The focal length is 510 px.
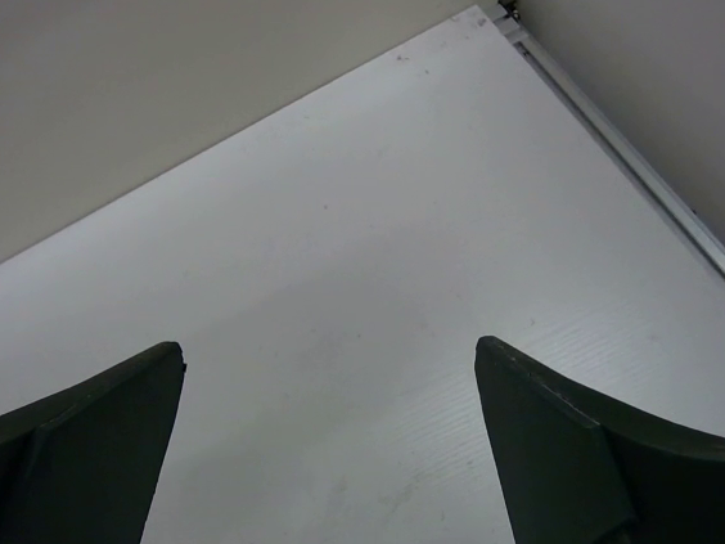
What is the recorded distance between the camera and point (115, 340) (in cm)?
55.6

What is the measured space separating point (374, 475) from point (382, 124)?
0.374 meters

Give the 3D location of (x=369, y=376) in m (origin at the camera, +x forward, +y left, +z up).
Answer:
(0.459, -0.006, -0.094)

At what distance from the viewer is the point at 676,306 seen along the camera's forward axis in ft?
1.361

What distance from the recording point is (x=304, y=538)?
41.5 centimetres

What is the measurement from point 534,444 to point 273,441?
390 millimetres

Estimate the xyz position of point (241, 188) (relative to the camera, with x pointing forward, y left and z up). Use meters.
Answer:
(0.600, 0.144, 0.099)

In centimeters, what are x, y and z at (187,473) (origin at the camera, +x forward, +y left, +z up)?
(46.6, 16.5, -19.0)

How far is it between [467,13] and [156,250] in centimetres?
46.8

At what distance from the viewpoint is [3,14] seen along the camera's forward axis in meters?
0.445

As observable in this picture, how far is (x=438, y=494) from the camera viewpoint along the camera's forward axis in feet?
1.321

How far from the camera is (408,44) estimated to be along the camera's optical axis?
623 millimetres

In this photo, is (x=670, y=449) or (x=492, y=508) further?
(x=492, y=508)

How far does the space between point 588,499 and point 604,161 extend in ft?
1.534

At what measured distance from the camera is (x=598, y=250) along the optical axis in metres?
0.451

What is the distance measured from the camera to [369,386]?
1.494 feet

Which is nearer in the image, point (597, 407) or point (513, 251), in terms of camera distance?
point (597, 407)

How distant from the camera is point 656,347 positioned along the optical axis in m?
0.406

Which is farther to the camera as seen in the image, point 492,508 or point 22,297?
point 22,297

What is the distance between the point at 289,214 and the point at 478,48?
0.288 metres

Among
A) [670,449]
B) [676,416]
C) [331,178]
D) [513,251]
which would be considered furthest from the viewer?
[331,178]

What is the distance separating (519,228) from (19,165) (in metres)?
0.552

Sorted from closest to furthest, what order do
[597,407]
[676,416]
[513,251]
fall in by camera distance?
[597,407], [676,416], [513,251]
